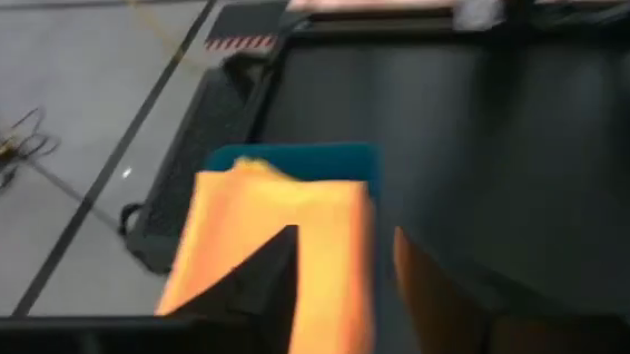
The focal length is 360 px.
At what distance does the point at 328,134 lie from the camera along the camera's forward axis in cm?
47.9

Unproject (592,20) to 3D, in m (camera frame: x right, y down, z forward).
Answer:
(0.386, -0.217, 0.495)

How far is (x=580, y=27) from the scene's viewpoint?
50.2 centimetres

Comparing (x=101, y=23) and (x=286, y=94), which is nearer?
(x=286, y=94)

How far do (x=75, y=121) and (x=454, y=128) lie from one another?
2.29 m

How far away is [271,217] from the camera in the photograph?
336 mm

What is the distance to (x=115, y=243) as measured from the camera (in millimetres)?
1553

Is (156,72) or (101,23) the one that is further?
(101,23)

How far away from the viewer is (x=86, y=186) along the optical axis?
178.3cm

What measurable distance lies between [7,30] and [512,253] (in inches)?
152.07

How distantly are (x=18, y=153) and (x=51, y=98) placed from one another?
1.431ft

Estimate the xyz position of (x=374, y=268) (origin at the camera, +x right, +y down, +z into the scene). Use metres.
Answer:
(0.060, 0.092, 0.360)

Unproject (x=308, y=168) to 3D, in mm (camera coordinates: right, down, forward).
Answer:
(-7, -9, 391)

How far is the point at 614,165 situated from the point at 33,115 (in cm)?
275.4

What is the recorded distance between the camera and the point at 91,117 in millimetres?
2087

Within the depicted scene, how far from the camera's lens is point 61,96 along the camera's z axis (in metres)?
2.26

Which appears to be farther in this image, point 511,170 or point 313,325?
point 511,170

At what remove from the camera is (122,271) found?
1470 millimetres

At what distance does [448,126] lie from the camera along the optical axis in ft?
1.48

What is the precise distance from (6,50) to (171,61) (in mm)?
1523

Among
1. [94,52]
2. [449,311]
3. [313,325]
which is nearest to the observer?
[449,311]

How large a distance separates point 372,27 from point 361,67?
0.281 ft

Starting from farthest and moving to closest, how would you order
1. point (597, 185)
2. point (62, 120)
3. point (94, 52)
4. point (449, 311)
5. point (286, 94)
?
1. point (94, 52)
2. point (62, 120)
3. point (286, 94)
4. point (597, 185)
5. point (449, 311)
